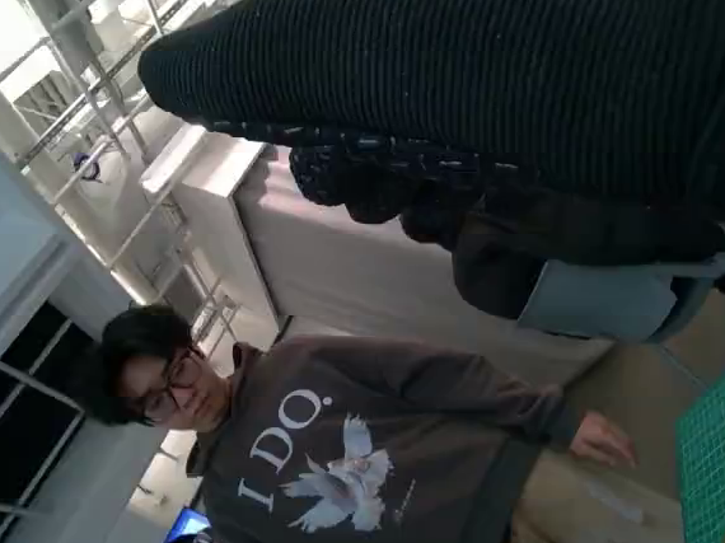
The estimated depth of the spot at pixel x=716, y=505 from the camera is 16.6 in.
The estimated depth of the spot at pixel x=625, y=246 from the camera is 45.0 in.
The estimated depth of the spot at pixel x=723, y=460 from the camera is 16.8 in.
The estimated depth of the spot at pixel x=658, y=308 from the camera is 51.8 in.
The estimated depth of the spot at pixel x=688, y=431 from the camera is 19.4 in.
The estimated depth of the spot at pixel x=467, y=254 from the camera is 58.1 in.
